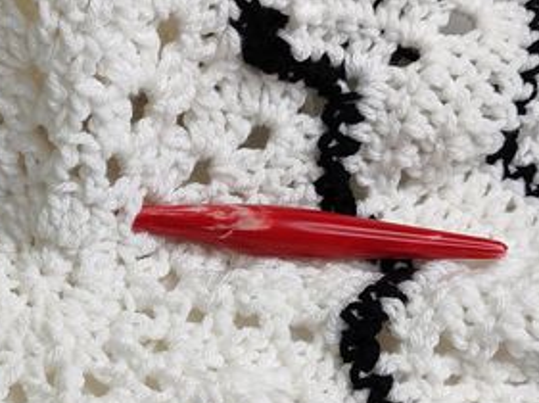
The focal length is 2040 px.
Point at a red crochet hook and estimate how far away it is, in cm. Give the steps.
Position in the image: (307, 233)
Edge pixels: (135, 217), (503, 248)
Size in the image = sqrt((503 - 135)^2 + (248 - 217)^2) = 369 px
Actual size ≈ 11.4 cm
Distance = focal length * actual size / size in the image = 2040 * 11.4 / 369 = 63.0 cm
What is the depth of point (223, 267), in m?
0.634
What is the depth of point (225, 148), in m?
0.640
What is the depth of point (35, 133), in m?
0.628
